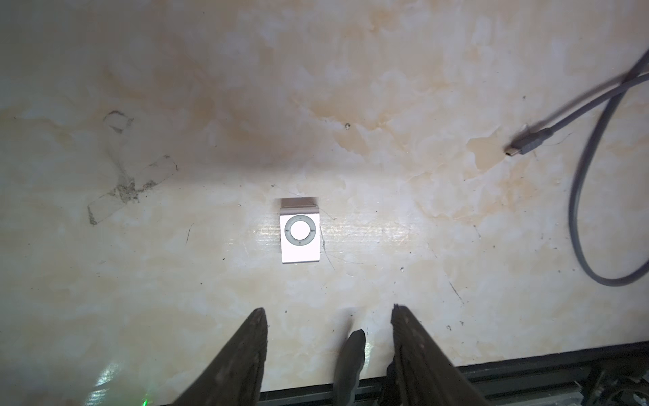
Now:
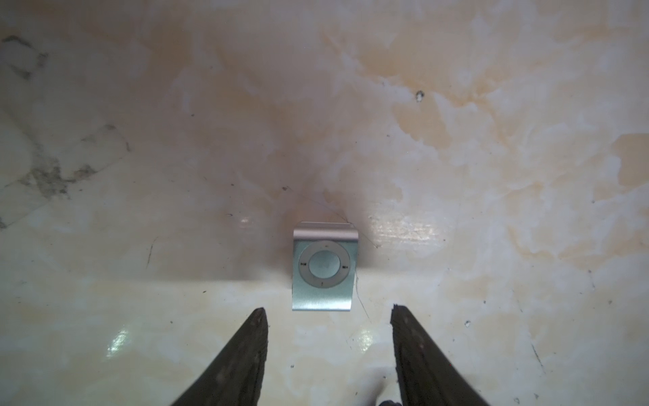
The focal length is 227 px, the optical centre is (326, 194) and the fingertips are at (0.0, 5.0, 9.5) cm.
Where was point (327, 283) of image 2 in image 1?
[303, 242]
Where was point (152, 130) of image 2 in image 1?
[191, 157]
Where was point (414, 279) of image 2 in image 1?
[361, 239]
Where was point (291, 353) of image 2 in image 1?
[284, 300]
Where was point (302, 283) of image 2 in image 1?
[287, 243]
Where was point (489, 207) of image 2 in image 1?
[400, 188]
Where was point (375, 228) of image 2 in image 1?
[331, 206]
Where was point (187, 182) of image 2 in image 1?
[212, 186]
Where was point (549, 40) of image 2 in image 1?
[416, 91]
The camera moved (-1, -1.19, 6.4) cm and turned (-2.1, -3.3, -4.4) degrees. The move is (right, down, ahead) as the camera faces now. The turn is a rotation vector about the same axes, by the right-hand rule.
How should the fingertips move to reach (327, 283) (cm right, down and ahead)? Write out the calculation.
Match in image 1: (303, 242)
Lens distortion: small
Corrected for the turn = (303, 242) rotated by (2.1, 3.3, 4.4) degrees = (313, 232)
Parallax in y = 232 - 283 = -51 px
Pixels from centre = 232 - 194 = 38 px
Depth = (focal length · move down - pixels from centre · move ahead) / parallax = (227 · (-1.19) - 38 · 6.4) / (-51) = (-270.13 - 243.2) / (-51) = -513.33 / (-51) = 10.1 cm
Right of the camera ≈ 0.0 cm
Down from the camera ≈ 3.7 cm
From the fingertips = (right, down, depth) - fingertips = (0.0, 3.7, 10.1) - (0.0, 5.0, 9.5) = (0.0, -1.3, 0.6) cm
Would the fingertips close on that exact spot? maybe
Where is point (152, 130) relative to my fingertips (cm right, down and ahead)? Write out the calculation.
Match in image 1: (191, 157)
Lens distortion: small
Corrected for the turn = (191, 157) rotated by (2.1, 3.3, 4.4) degrees = (211, 140)
Parallax in x = 211 - 152 = 59 px
Pixels from centre = 211 - 326 = -115 px
Depth = (focal length · move right - pixels from centre · move ahead) / parallax = (227 · (-1) - (-115) · 6.4) / 59 = (-227 - (-736)) / 59 = 509 / 59 = 8.6 cm
Right of the camera ≈ -6.7 cm
Down from the camera ≈ -2.3 cm
From the fingertips = (right, down, depth) - fingertips = (-6.7, -2.3, 8.6) - (0.0, 5.0, 9.5) = (-6.7, -7.3, -0.9) cm
Would the fingertips close on that exact spot? no
